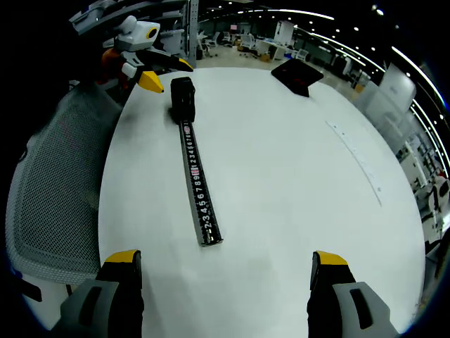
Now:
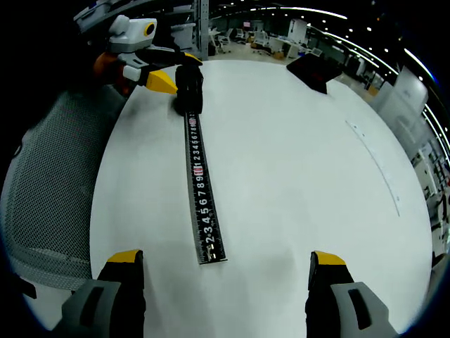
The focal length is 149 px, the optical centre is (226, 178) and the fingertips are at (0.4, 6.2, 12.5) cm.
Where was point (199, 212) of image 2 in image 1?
[198, 204]
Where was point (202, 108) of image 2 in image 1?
[194, 115]
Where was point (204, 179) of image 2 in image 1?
[201, 178]
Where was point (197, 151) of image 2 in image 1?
[192, 155]
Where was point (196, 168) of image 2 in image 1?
[193, 169]
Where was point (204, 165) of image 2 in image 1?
[200, 167]
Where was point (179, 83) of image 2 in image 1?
[175, 96]
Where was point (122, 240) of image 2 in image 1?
[124, 242]
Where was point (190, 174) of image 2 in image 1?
[188, 175]
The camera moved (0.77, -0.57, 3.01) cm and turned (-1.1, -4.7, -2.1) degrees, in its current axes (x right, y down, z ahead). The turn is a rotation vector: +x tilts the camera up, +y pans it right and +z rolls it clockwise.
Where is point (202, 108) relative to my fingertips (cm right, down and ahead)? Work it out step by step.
Match in image 1: (194, 115)
Lens distortion: small
Without the rotation = (194, 115) rotated by (1.1, 4.7, 2.1) degrees = (209, 112)
Shift in x = 209 - 202 = 7 px, too small to triangulate
Depth by eye ≈ 24.6 cm
Right of the camera ≈ -4.4 cm
Down from the camera ≈ -12.8 cm
Offset = (right, down, depth) - fingertips = (-4.4, -12.8, 24.6) - (0.4, 6.2, 12.5) = (-4.8, -19.0, 12.1) cm
Is that point where the fingertips would close? no
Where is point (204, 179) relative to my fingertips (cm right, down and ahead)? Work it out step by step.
Match in image 1: (201, 178)
Lens distortion: small
Without the rotation = (201, 178) rotated by (1.1, 4.7, 2.1) degrees = (213, 174)
Shift in x = 213 - 204 = 9 px, too small to triangulate
Depth by eye ≈ 16.9 cm
Right of the camera = (x - centre x) × depth / focal length = (204 - 226) × 16.9 / 149 = -2.5 cm
Down from the camera = (y - centre y) × depth / focal length = (179 - 178) × 16.9 / 149 = 0.1 cm
Offset = (right, down, depth) - fingertips = (-2.5, 0.1, 16.9) - (0.4, 6.2, 12.5) = (-2.9, -6.1, 4.4) cm
Is that point where the fingertips would close? no
